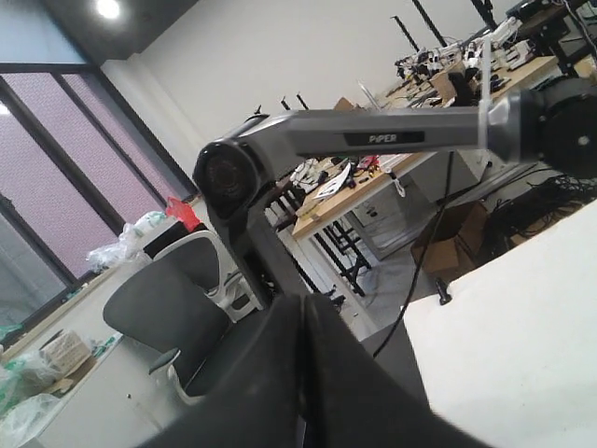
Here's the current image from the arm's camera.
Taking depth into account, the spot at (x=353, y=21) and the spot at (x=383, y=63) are 1.7 feet apart.
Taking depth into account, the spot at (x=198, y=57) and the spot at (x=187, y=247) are 10.8 feet apart.
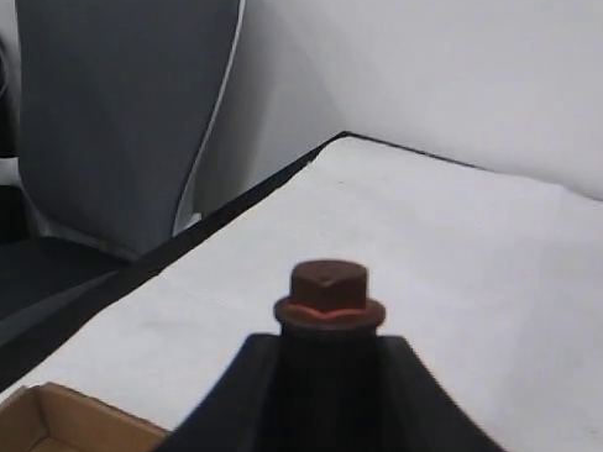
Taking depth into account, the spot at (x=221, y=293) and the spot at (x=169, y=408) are 0.4 feet apart.
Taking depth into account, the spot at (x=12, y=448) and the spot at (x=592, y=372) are 1.3 feet apart.
